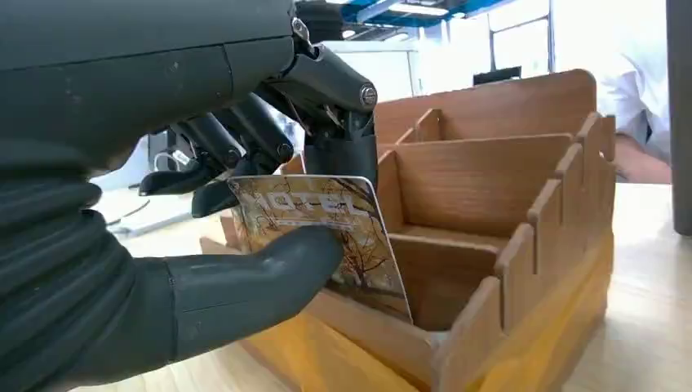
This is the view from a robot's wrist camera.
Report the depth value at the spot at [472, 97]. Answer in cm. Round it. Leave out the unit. 21
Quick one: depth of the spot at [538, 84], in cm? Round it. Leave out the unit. 18
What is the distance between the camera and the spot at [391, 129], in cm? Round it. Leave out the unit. 28
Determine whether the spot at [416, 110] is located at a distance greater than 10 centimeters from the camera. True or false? True.
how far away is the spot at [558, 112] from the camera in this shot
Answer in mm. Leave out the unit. 176
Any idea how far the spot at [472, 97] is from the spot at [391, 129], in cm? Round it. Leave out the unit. 8
